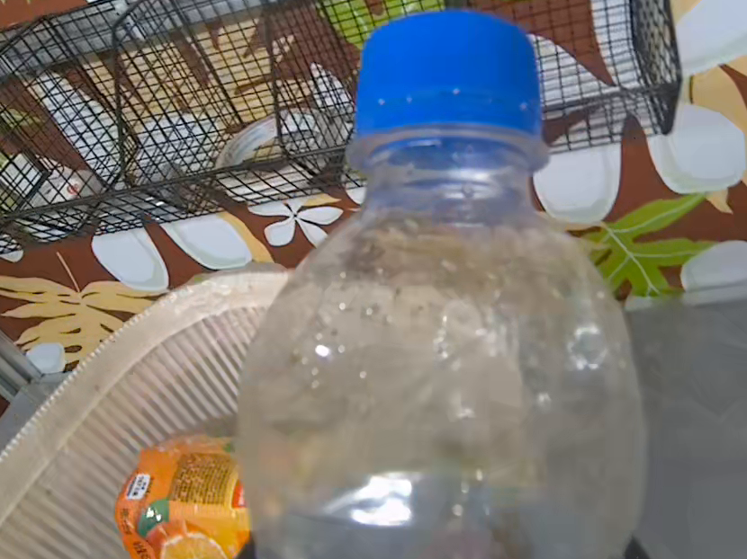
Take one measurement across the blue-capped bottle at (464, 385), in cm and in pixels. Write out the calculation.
True span ≈ 4.9 cm
Edge pixels: (242, 385), (637, 385)
Span in pixels = 637 - 242 = 395 px
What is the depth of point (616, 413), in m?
0.072
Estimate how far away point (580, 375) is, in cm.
7.0
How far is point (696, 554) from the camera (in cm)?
44.4
